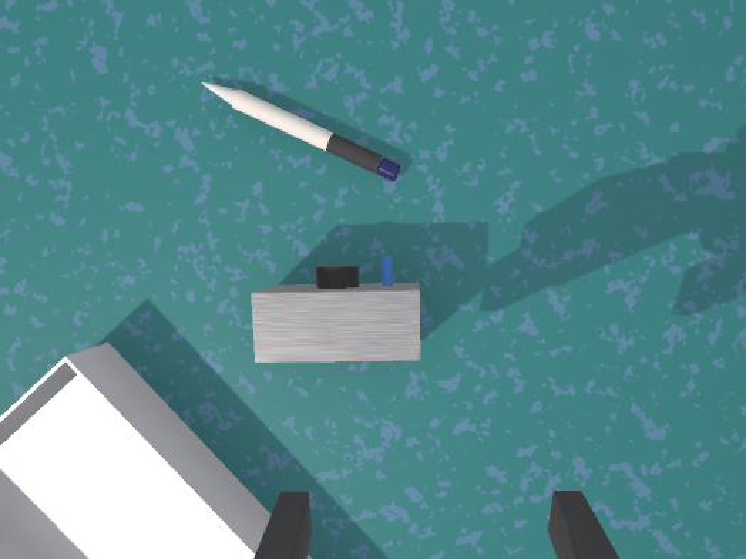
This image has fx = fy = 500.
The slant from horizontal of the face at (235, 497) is 90 degrees.
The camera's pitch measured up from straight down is 6 degrees.
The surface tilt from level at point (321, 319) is 0 degrees.
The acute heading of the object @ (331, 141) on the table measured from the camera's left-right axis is 24 degrees.
